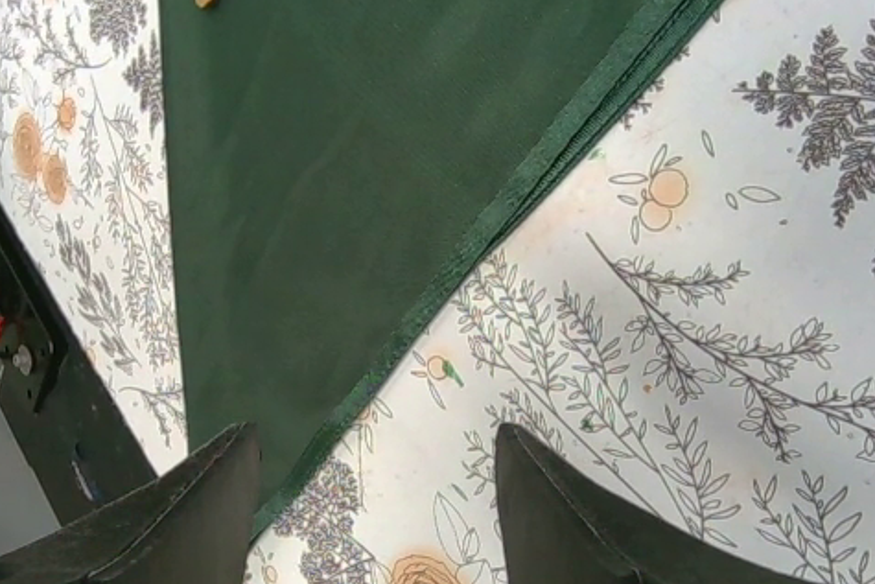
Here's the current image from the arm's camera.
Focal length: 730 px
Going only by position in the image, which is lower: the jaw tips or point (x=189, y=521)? In the image, point (x=189, y=521) appears lower than the jaw tips.
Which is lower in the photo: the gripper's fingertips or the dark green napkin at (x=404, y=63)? In the photo, the gripper's fingertips appear lower than the dark green napkin at (x=404, y=63).
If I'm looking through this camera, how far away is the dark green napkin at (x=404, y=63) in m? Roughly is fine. The depth is 0.24 m.
